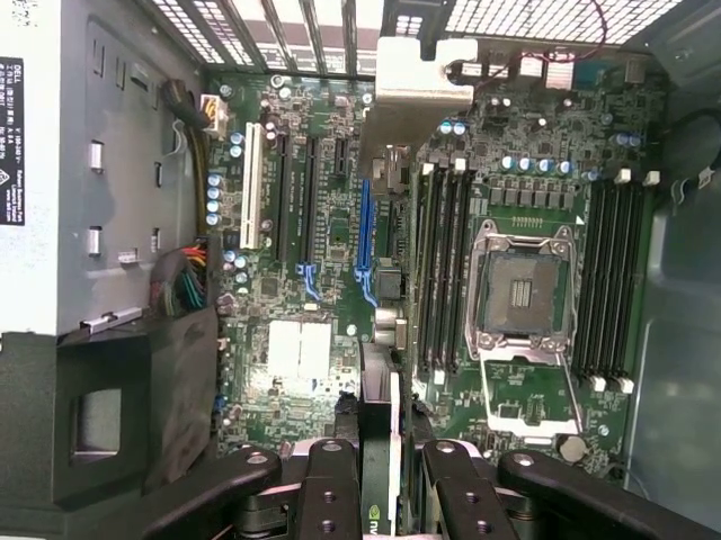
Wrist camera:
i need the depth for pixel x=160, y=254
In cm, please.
Roughly 26.7 cm
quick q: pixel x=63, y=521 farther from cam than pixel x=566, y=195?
No
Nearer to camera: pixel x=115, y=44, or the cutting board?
Cutting board not found
